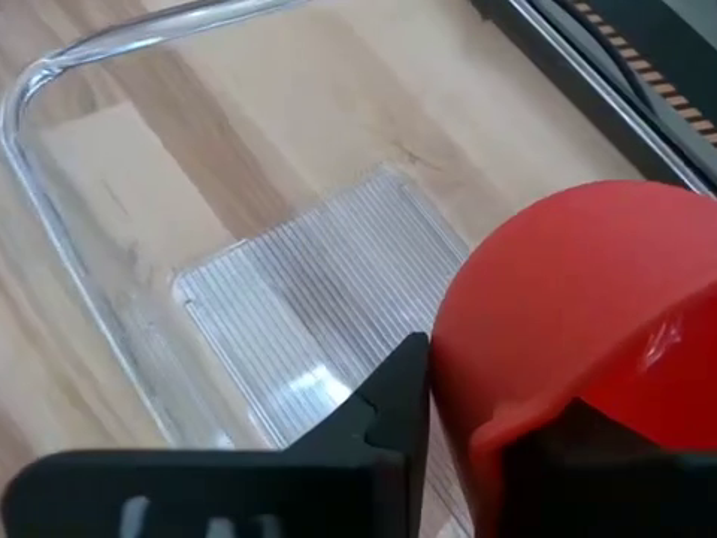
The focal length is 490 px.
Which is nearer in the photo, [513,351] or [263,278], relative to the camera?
[513,351]

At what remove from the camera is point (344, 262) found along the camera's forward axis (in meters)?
0.218

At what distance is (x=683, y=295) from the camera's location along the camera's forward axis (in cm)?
6.4

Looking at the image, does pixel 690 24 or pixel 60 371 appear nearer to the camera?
pixel 60 371

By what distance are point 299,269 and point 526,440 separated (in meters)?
0.156

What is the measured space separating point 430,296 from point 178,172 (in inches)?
4.89

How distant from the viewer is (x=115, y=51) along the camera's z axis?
242 millimetres

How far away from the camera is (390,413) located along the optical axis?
0.224 feet

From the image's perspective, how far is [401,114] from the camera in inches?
10.42

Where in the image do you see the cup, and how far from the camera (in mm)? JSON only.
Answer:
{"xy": [622, 313], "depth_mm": 70}

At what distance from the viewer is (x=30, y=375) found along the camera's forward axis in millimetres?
175

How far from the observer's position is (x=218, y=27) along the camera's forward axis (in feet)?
0.862

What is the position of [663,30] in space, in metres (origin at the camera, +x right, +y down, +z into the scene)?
(1.232, -0.964, 1.844)

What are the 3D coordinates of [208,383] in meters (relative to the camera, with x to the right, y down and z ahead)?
(-0.055, 0.042, 0.185)

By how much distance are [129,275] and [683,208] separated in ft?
0.611

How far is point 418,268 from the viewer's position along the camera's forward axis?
225mm

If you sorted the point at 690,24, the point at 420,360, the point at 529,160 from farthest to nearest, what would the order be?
the point at 690,24, the point at 529,160, the point at 420,360
